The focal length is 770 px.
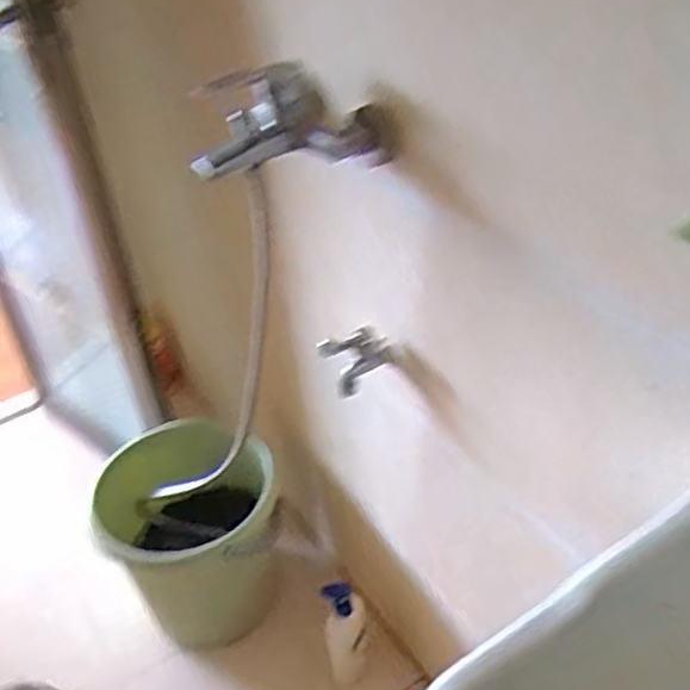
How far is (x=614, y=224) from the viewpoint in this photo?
0.629 metres

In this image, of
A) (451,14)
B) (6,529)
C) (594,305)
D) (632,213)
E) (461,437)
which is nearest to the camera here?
(632,213)

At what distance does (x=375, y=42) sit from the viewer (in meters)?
1.065

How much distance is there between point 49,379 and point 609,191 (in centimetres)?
170.2

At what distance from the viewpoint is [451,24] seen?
3.645ft

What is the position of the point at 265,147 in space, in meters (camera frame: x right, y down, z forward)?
(-0.083, -0.206, 0.796)

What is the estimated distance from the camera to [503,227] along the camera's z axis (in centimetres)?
75.8

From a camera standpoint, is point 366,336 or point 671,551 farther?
point 366,336

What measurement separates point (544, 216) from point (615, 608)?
0.354m

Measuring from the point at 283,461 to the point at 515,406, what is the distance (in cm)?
64.3

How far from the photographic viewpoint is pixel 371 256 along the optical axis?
0.893 metres

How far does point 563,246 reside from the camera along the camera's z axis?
2.279 feet

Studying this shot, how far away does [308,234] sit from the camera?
88.9 cm

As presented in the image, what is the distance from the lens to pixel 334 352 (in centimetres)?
92.7

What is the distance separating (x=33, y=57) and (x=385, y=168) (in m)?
0.640

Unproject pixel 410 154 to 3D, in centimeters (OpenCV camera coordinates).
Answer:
(6.6, -19.1, 77.3)

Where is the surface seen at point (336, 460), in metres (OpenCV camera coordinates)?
(-0.013, 0.174, 1.148)

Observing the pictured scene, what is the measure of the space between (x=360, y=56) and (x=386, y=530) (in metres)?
0.680

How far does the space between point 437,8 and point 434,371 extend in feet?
1.727

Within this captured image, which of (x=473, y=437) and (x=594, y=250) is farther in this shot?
(x=473, y=437)

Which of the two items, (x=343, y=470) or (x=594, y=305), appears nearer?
(x=594, y=305)

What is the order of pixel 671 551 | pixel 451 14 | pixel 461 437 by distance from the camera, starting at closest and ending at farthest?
pixel 671 551 < pixel 461 437 < pixel 451 14

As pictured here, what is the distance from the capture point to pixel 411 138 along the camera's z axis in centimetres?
76.5
